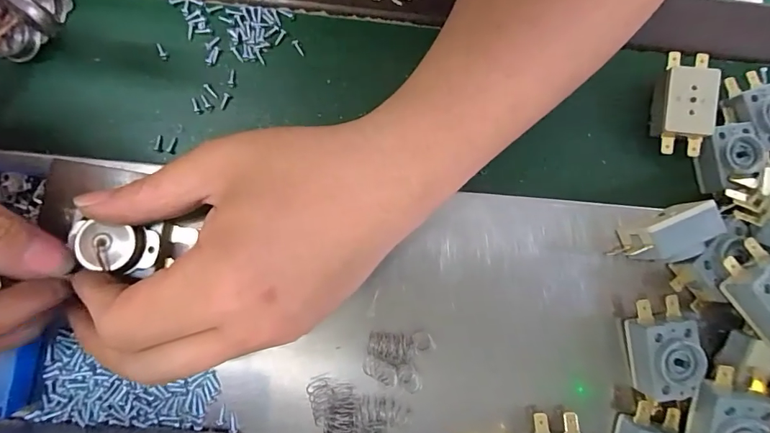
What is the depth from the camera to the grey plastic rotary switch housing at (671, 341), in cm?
21.1
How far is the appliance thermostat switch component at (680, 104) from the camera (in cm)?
24.0
